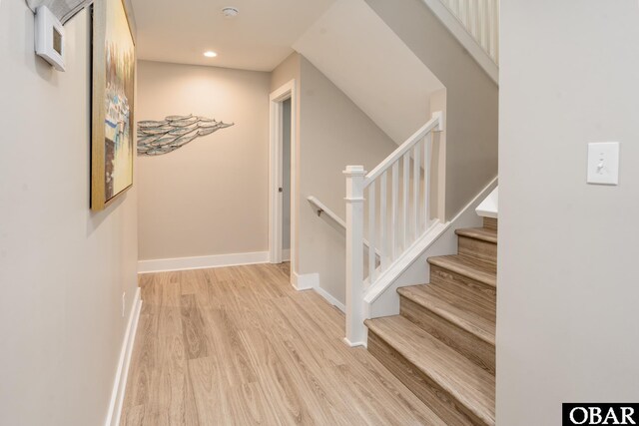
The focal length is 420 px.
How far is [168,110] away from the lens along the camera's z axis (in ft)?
15.0

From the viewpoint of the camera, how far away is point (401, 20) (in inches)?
110

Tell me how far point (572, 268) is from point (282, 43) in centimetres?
328

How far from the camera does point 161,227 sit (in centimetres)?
464

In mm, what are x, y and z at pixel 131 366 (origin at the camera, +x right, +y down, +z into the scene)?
(-1098, 897, 2426)

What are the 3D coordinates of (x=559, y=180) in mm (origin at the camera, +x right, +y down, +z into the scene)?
(741, -102, 1283)

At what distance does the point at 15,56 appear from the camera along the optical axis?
2.54ft

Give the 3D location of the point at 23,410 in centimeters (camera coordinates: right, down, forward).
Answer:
(-56, 37, 78)

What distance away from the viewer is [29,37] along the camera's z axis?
84 centimetres

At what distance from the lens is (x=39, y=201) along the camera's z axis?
92 centimetres

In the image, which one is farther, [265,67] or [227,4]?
[265,67]

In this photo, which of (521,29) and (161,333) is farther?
(161,333)

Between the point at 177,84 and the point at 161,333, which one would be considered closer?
the point at 161,333

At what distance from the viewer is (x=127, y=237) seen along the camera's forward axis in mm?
2768

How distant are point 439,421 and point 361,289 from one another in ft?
3.16

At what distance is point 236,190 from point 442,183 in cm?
273

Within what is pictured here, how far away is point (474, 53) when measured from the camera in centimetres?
294

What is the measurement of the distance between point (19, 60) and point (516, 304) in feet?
5.12

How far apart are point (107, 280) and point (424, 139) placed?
2.15m

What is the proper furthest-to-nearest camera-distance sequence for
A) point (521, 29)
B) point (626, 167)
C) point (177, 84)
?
point (177, 84), point (521, 29), point (626, 167)

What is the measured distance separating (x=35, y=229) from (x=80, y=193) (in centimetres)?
50

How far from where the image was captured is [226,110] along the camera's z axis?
15.8ft

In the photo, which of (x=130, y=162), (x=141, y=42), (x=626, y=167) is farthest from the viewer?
(x=141, y=42)
